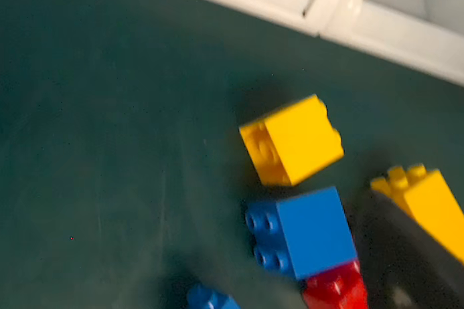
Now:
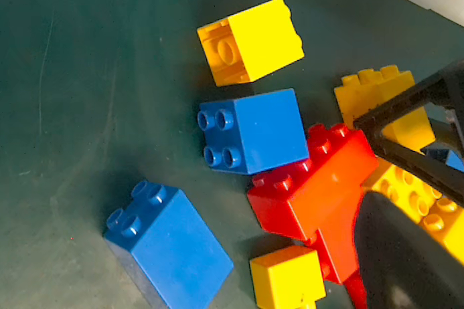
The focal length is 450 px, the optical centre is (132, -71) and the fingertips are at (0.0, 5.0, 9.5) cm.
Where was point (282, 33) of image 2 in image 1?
[320, 132]
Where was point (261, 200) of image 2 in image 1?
[315, 301]
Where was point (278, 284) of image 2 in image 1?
out of view
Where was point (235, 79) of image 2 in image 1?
[278, 180]
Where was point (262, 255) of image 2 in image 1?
out of view
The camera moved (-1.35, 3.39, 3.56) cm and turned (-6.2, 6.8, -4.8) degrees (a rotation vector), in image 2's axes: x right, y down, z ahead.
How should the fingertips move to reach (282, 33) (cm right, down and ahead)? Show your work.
Same point in image 1: (320, 132)
Lens distortion: small, but non-square pixels can throw off triangulation
Depth by eye ≈ 23.4 cm
Right of the camera ≈ 7.8 cm
Down from the camera ≈ 5.1 cm
From the fingertips = (right, down, depth) − fingertips = (7.8, 5.1, 23.4) − (0.0, 5.0, 9.5) = (7.8, 0.1, 13.9) cm
Would the fingertips close on that exact spot? no
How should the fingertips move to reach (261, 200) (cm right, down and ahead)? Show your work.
Same point in image 1: (315, 301)
Lens distortion: small
Without the rotation = (315, 301) rotated by (6.2, -6.8, 4.8) degrees = (218, 225)
Shift in x = 218 − 261 = -43 px
Pixels from centre = 218 − 132 = 86 px
Depth = (focal length × move right − pixels from centre × move ahead) / shift = (450 × (-1.35) − 86 × 3.56) / (-43) = (-607.5 − 306.16) / (-43) = -913.66 / (-43) = 21.2 cm
Right of the camera ≈ 6.1 cm
Down from the camera ≈ 11.9 cm
From the fingertips = (right, down, depth) − fingertips = (6.1, 11.9, 21.2) − (0.0, 5.0, 9.5) = (6.1, 6.9, 11.7) cm
Would the fingertips close on that exact spot? no
